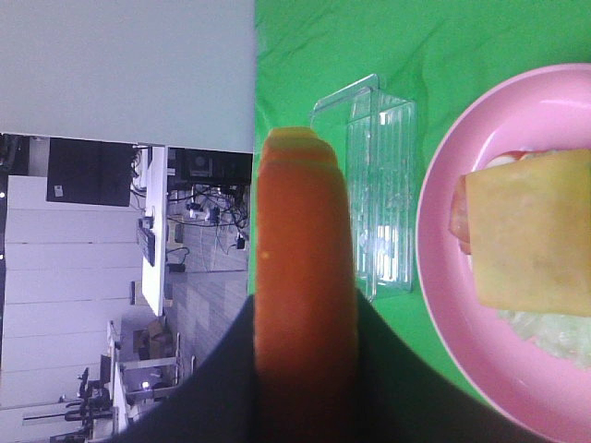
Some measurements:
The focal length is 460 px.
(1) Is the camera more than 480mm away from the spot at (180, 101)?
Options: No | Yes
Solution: Yes
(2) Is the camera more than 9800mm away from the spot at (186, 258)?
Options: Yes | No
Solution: No
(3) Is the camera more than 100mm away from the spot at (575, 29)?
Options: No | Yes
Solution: Yes
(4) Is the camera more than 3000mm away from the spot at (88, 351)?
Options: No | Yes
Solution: Yes
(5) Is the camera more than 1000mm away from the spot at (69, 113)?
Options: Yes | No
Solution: No
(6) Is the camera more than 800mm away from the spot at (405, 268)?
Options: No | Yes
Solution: No
